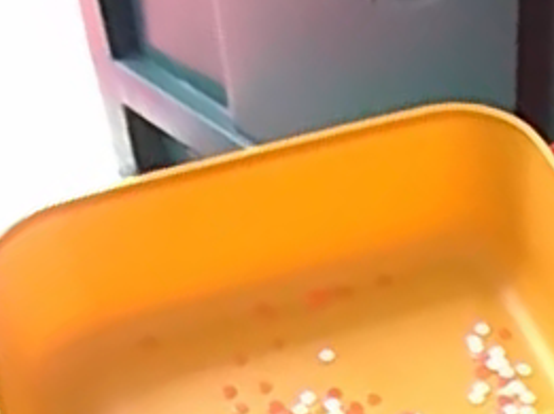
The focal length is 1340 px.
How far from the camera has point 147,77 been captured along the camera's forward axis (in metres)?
1.316

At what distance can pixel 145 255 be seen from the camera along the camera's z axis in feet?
1.532

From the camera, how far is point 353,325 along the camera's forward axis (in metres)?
0.478

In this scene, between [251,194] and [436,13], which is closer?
[251,194]

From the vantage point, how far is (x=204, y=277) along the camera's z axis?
1.566 ft

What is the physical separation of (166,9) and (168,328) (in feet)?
2.658

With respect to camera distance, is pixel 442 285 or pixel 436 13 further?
pixel 436 13

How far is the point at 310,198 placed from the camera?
47.5cm

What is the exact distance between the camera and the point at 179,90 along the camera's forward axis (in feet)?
4.213

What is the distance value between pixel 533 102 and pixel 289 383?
423 mm

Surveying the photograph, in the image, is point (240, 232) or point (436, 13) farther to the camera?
point (436, 13)

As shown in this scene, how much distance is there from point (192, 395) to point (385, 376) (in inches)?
2.61

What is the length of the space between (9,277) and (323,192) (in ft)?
0.363

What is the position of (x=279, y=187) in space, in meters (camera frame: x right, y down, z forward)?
(0.001, -0.007, 0.471)

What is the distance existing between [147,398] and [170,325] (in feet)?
0.091

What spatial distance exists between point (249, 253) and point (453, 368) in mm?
83

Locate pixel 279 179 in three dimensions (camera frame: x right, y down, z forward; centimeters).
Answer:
(0.1, -1.0, 47.0)

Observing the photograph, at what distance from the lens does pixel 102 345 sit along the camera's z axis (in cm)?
46.5

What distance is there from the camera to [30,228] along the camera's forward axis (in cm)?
45.2

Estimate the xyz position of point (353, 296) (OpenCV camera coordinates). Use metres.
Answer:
(0.028, 0.032, 0.484)

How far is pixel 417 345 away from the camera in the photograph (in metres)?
0.467
